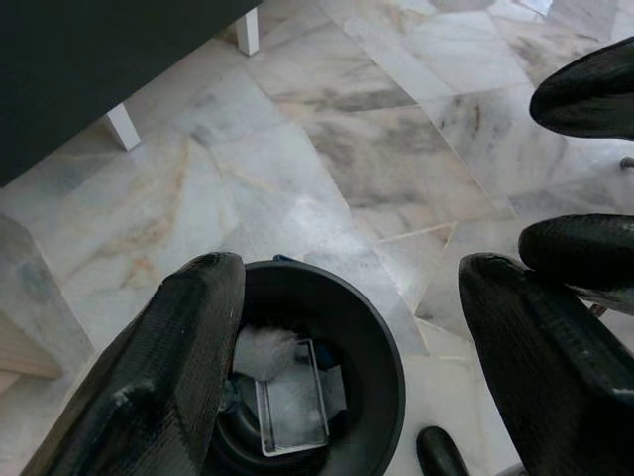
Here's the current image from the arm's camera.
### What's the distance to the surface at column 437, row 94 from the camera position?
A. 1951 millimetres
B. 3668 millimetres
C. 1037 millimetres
C. 1037 millimetres

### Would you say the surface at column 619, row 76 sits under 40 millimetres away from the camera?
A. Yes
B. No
B. No

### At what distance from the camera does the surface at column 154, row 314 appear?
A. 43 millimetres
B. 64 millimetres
B. 64 millimetres

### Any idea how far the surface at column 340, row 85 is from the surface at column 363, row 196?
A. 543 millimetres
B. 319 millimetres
B. 319 millimetres

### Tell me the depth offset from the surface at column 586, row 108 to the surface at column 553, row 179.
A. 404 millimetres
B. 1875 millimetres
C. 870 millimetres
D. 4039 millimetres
C. 870 millimetres

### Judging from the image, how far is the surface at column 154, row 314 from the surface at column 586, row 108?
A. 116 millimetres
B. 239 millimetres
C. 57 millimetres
A. 116 millimetres

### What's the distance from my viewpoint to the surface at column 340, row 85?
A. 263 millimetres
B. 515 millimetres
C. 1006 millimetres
C. 1006 millimetres

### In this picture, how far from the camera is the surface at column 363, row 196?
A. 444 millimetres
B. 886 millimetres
B. 886 millimetres

